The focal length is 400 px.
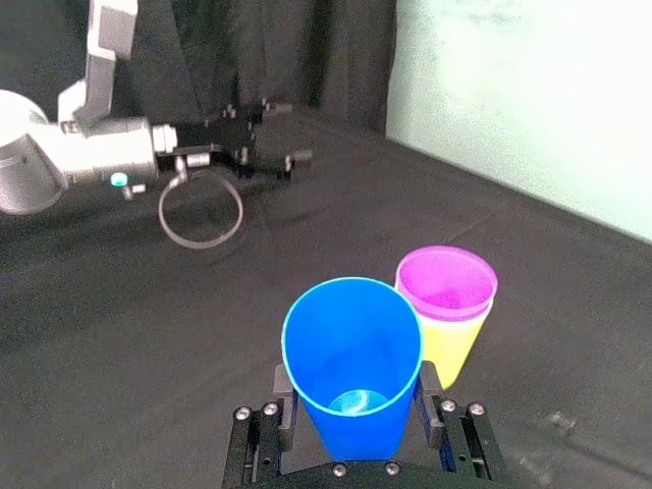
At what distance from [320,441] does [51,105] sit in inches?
29.75

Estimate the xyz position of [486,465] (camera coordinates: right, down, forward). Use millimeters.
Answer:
(53, 73, 136)

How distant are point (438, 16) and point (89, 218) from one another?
30.11 inches

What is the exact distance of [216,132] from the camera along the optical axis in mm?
396

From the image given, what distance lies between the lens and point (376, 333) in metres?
0.189

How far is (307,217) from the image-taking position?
505 mm

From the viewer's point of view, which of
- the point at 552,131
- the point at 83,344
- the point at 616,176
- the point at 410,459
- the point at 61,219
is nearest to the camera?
the point at 410,459

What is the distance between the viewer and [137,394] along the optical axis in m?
0.308

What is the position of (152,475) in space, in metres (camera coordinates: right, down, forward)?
(-0.116, 0.147, 0.260)

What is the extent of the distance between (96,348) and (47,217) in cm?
27.9

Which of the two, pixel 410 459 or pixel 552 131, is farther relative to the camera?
pixel 552 131

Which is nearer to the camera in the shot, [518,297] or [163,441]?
[163,441]

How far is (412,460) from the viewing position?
0.857 feet

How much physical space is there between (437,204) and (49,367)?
1.462ft

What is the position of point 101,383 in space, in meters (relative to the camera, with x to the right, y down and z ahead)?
(-0.183, 0.106, 0.318)

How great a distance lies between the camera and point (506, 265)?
1.363 ft

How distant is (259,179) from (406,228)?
0.782 feet

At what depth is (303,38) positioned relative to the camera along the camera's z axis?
828 millimetres

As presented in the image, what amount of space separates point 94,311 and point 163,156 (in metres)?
0.163

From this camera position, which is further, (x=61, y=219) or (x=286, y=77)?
(x=286, y=77)

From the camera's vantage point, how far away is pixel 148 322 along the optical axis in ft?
1.212

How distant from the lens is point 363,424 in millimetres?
153

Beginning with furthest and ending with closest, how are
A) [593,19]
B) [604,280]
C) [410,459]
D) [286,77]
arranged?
[286,77] → [593,19] → [604,280] → [410,459]
